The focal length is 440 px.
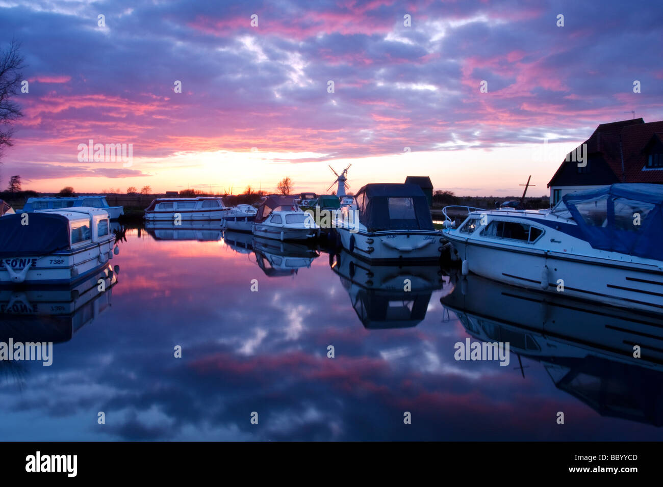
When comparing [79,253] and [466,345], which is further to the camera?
[79,253]

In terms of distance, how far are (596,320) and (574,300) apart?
5.87 feet

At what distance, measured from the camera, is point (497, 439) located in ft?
16.9

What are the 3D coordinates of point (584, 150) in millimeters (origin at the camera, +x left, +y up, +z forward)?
(-19927, 7380, 34969)

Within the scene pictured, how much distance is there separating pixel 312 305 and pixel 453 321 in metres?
3.58

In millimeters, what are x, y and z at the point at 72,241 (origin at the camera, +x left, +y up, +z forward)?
(8094, 72, 13867)

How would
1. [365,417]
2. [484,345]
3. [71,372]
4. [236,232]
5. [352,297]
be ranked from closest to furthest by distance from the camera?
[365,417]
[71,372]
[484,345]
[352,297]
[236,232]

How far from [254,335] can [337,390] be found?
10.2ft

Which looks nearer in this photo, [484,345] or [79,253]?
[484,345]

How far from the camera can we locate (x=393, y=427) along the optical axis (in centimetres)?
538

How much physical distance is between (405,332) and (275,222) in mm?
18031

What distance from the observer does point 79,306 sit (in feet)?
37.2

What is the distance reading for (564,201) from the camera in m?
12.9

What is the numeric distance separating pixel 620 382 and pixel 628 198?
6.18 metres

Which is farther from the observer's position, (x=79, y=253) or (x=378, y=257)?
(x=378, y=257)

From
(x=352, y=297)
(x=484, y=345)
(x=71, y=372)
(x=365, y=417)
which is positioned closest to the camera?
(x=365, y=417)

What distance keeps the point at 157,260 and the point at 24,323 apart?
10.1 m

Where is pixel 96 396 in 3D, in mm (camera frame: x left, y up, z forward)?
(3351, -2180, 6328)

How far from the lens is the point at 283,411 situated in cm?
577

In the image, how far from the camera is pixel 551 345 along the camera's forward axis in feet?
27.6

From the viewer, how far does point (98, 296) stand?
12508 mm

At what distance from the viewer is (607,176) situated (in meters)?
33.3

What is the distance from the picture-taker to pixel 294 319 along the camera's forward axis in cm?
1026
